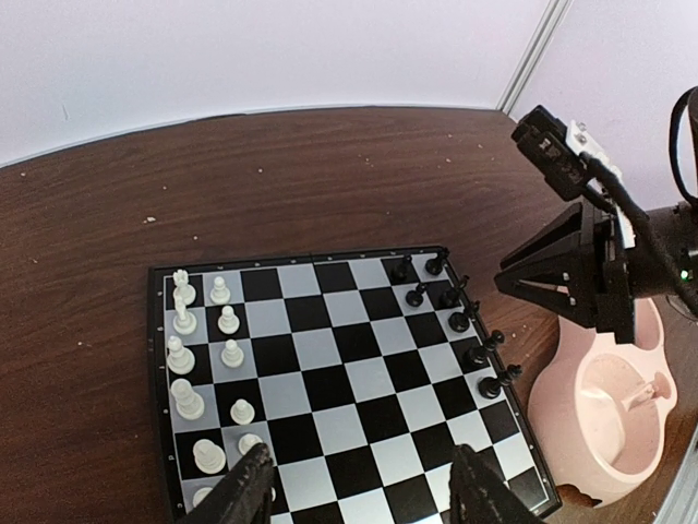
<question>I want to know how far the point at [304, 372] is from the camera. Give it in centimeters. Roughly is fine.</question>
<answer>25</answer>
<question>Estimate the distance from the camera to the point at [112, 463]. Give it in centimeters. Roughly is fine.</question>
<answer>19</answer>
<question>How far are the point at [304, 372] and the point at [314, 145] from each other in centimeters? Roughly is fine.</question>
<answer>31</answer>
